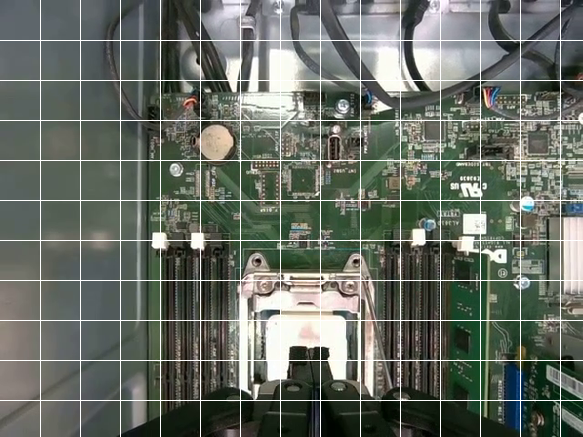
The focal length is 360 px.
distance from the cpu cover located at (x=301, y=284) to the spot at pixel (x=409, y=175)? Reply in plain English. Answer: About 8.6cm, straight-line.
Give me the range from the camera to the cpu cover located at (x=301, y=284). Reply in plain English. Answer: About 19.8cm from the camera.
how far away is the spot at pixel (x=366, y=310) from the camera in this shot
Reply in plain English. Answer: Roughly 20.1cm.
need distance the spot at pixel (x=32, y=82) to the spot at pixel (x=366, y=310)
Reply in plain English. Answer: About 18.0cm, straight-line.
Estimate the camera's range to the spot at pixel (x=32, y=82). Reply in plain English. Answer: Depth: 11.9cm.
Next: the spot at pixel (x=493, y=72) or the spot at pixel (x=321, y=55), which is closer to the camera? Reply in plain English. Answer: The spot at pixel (x=493, y=72), I think.
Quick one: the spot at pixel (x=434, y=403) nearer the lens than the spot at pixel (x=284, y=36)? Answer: yep
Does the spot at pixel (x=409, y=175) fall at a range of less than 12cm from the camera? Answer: nope
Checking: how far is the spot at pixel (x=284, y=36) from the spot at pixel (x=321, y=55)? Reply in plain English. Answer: The distance is about 2.5cm.
